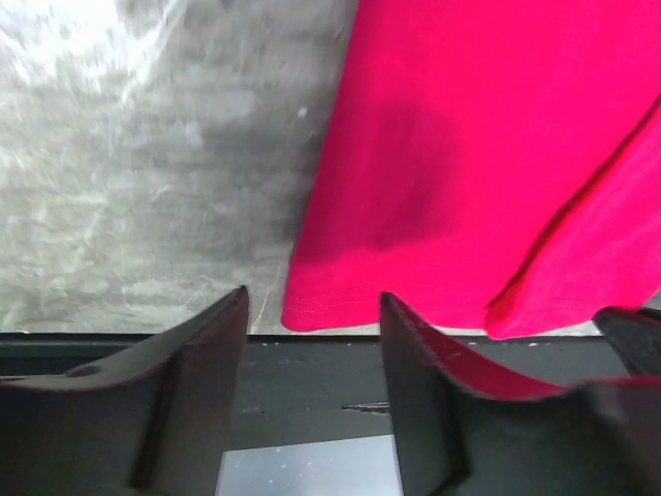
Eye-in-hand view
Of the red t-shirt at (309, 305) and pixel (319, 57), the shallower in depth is pixel (319, 57).
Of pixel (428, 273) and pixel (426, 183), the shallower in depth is pixel (426, 183).
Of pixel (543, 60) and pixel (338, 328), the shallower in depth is pixel (543, 60).
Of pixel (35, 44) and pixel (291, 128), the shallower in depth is pixel (35, 44).
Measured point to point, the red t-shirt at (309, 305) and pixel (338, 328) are 4 cm apart.
